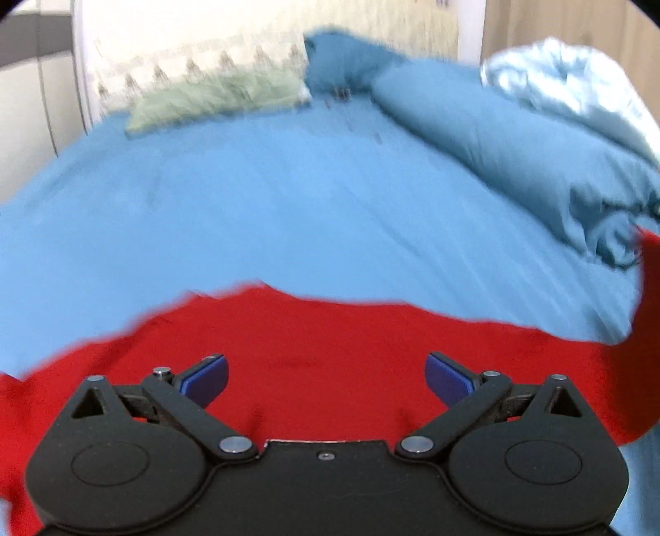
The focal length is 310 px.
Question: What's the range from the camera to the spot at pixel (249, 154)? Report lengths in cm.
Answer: Approx. 55.5 cm

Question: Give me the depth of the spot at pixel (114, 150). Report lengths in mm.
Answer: Approx. 645 mm

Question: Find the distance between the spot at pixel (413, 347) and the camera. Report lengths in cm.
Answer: Approx. 25.0 cm

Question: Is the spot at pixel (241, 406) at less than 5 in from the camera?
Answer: No

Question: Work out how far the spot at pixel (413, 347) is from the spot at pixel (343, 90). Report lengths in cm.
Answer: Approx. 110.4 cm

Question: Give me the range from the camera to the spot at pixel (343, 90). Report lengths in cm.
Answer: Approx. 100.2 cm

